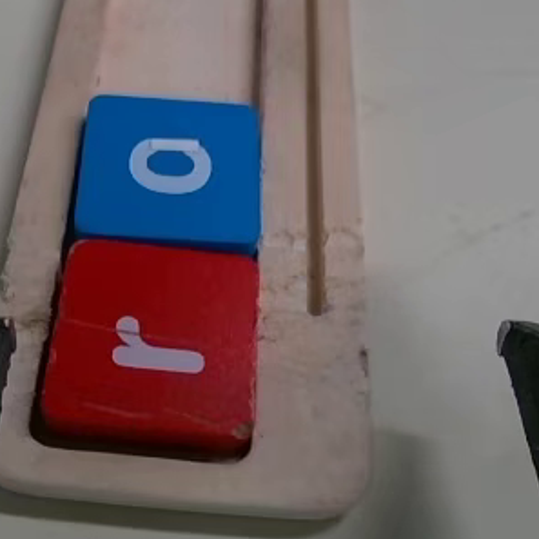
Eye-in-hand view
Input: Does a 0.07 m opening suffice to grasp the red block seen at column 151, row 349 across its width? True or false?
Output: True.
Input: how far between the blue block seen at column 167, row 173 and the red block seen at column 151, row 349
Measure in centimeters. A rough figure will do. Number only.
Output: 3
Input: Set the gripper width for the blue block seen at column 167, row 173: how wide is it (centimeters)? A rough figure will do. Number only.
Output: 3
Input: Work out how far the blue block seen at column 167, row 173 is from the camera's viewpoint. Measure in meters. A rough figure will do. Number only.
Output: 0.12
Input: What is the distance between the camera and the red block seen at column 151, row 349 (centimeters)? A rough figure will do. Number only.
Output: 11
